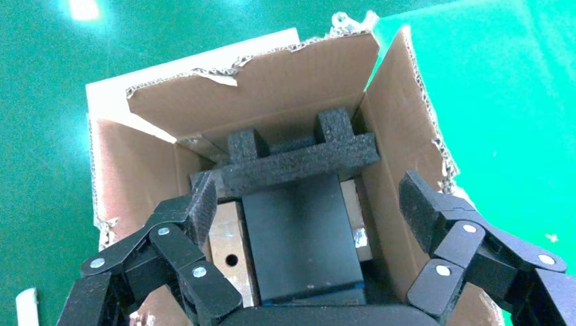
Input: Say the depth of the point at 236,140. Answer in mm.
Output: I'd say 306 millimeters.
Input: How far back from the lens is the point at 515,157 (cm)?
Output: I'd estimate 40.2 centimeters.
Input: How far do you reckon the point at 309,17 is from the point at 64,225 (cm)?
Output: Straight line: 48.9 centimeters.
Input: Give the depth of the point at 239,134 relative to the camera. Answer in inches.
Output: Somewhere near 12.1 inches.
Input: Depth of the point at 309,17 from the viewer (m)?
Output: That's 0.434 meters.
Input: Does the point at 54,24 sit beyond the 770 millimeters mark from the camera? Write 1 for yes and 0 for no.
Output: 0
